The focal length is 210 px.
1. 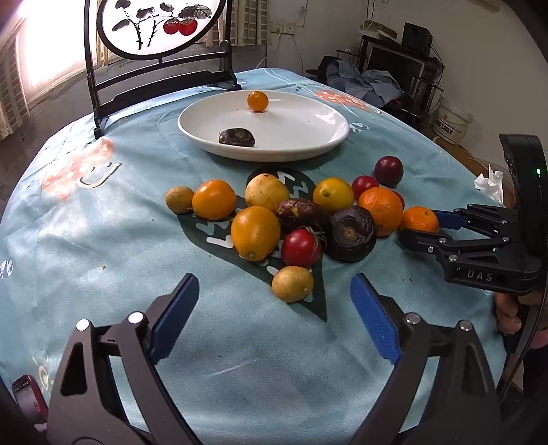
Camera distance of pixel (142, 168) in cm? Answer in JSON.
{"value_cm": 23.1}

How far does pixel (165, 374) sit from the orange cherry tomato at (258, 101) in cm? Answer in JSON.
{"value_cm": 39.2}

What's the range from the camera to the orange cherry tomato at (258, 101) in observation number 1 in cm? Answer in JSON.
{"value_cm": 33.3}

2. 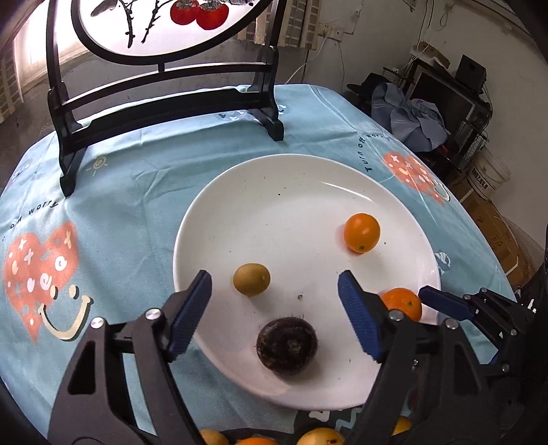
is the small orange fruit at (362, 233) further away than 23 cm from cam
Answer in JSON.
{"value": false}

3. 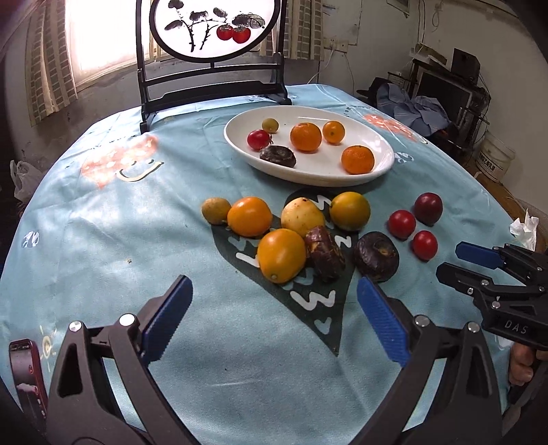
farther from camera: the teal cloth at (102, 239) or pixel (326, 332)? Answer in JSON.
{"value": "teal cloth at (102, 239)"}

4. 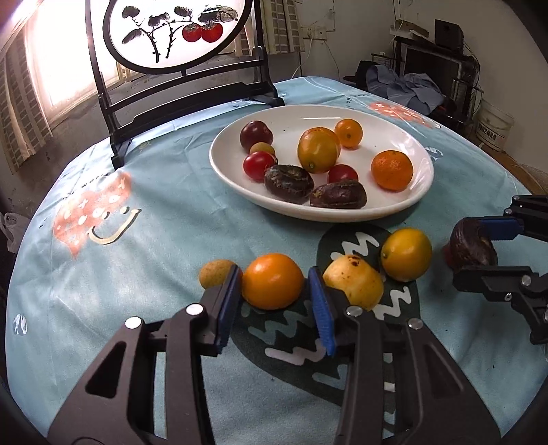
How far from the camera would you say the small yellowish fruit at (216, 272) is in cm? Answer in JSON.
{"value_cm": 12.4}

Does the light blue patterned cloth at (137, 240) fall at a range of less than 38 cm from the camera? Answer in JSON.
{"value": true}

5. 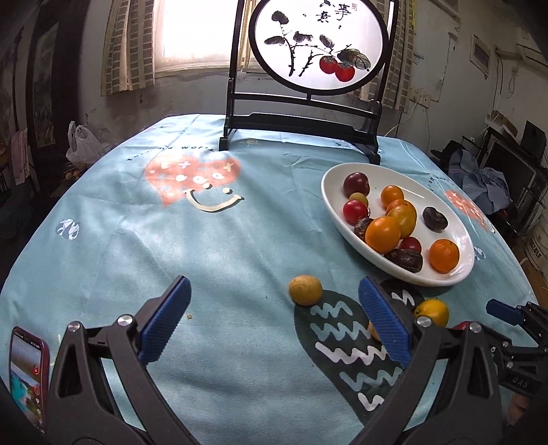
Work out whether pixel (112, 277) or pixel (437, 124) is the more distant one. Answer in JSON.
{"value": "pixel (437, 124)"}

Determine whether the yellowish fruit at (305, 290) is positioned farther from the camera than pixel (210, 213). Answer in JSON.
{"value": false}

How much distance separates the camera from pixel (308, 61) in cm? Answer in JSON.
{"value_cm": 35.8}

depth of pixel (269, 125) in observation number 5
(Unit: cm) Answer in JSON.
{"value_cm": 44.2}

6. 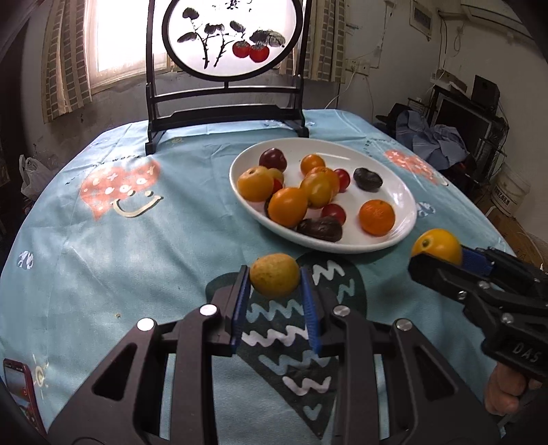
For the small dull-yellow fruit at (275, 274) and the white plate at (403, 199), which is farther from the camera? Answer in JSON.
{"value": "white plate"}

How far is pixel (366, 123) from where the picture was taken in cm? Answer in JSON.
{"value_cm": 56.8}

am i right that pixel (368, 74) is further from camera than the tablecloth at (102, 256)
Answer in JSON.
{"value": true}

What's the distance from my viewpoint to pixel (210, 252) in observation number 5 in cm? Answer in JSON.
{"value_cm": 20.1}

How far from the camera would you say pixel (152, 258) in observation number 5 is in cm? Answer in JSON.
{"value_cm": 18.1}

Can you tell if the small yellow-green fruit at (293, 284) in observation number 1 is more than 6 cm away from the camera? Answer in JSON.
{"value": true}

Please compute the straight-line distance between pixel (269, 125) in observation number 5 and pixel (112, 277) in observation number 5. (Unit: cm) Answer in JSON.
{"value_cm": 41.9}

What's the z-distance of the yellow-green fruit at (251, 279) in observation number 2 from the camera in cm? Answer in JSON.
{"value_cm": 14.4}

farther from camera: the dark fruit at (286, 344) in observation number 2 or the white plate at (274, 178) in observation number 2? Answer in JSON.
{"value": "white plate"}

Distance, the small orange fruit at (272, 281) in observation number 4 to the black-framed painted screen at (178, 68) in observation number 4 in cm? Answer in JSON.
{"value_cm": 42.2}

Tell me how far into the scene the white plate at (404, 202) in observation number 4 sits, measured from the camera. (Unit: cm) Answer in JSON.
{"value_cm": 13.6}

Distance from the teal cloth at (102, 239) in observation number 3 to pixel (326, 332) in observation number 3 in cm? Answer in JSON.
{"value_cm": 23.1}

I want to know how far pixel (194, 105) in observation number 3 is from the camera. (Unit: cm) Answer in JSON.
{"value_cm": 47.2}

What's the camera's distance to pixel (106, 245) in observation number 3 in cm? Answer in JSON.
{"value_cm": 16.5}

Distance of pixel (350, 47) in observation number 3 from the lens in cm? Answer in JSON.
{"value_cm": 95.6}

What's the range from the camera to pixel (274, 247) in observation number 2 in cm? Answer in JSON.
{"value_cm": 19.3}

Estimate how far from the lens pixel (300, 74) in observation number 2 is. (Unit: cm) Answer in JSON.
{"value_cm": 87.8}

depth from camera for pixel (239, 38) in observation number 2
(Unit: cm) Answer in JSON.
{"value_cm": 59.3}

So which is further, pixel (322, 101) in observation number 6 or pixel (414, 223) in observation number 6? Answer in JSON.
{"value": "pixel (322, 101) in observation number 6"}

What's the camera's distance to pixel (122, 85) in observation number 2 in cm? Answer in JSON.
{"value_cm": 19.1}

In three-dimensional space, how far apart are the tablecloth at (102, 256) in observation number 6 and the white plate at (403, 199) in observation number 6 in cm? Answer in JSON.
{"value_cm": 39.2}

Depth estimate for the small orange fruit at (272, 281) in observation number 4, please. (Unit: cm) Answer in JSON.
{"value_cm": 11.3}

